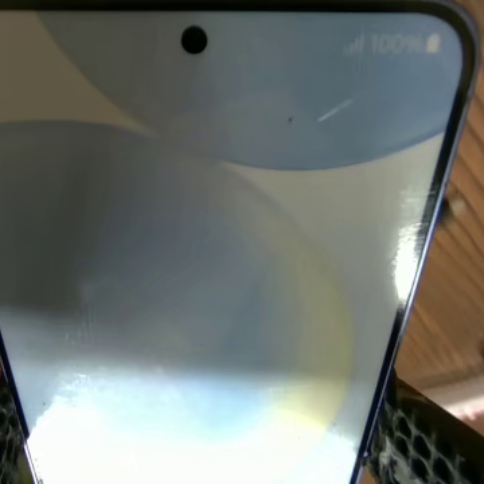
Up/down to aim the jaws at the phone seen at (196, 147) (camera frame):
up
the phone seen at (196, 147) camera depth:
6.3 cm
